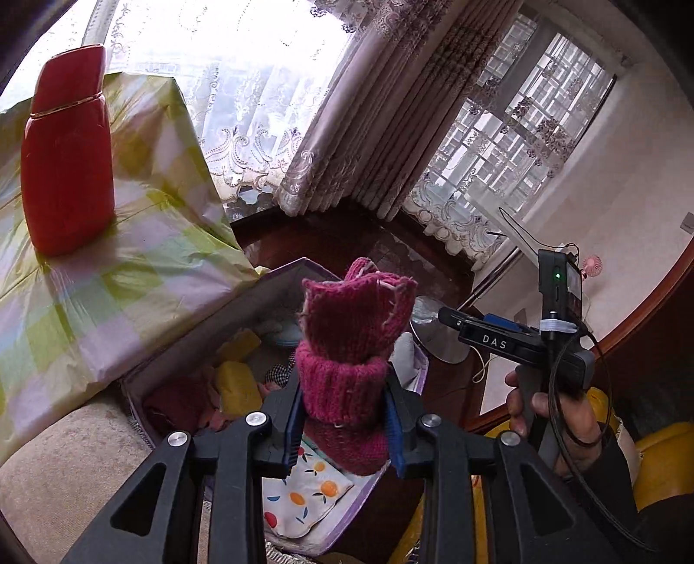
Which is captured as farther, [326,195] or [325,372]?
[326,195]

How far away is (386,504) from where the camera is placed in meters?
0.715

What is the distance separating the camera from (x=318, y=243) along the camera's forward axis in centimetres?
144.1

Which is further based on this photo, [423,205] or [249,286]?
[423,205]

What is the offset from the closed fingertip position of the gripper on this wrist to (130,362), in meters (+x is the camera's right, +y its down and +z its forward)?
(-0.181, 0.019, 0.042)

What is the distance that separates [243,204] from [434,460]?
4.538 feet

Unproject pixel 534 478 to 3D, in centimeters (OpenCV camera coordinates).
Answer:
(5.2, 4.9, 4.6)

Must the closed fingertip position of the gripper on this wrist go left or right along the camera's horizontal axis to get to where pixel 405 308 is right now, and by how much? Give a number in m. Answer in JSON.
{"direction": "right", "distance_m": 0.023}

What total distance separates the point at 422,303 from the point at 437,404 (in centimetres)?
58.0

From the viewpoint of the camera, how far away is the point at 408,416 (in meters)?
0.079

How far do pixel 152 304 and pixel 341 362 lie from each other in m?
0.216

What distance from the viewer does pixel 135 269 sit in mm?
219

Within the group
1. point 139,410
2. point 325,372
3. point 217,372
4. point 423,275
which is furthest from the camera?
point 423,275

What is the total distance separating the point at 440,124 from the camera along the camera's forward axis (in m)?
1.262

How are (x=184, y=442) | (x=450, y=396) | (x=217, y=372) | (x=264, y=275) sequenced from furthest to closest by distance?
(x=450, y=396), (x=264, y=275), (x=217, y=372), (x=184, y=442)

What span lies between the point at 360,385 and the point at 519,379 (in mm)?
209

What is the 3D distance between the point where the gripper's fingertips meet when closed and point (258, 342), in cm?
23.8

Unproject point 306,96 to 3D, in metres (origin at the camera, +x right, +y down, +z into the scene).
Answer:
(-0.160, -0.903, 0.936)

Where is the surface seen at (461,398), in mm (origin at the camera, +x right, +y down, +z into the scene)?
(577, 476, 1136)

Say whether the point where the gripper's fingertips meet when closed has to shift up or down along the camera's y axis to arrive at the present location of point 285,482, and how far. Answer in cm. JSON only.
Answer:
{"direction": "down", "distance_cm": 15.9}

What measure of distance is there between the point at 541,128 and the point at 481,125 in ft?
1.423

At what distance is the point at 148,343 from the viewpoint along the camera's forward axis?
0.188 m

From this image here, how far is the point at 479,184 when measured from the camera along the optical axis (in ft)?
5.180

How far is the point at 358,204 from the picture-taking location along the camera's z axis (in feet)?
6.005

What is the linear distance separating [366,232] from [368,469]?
5.712 ft

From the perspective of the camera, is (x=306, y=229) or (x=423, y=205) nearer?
(x=306, y=229)

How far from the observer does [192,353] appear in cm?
26.8
